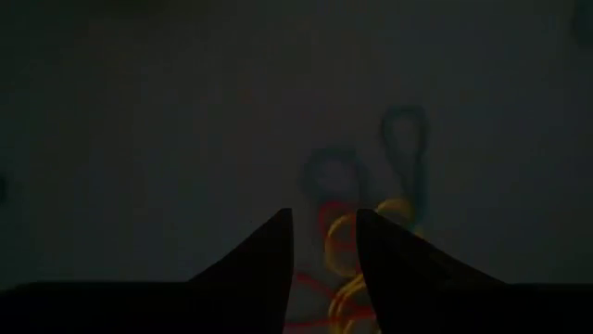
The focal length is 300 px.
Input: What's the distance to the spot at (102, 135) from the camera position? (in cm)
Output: 17.4 centimeters.
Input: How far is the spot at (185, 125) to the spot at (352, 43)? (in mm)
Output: 108 millimeters.
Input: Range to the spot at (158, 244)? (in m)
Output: 0.182 meters.
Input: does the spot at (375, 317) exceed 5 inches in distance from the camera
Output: Yes.
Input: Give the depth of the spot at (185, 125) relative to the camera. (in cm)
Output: 17.5 centimeters.
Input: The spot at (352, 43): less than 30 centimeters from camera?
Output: Yes.
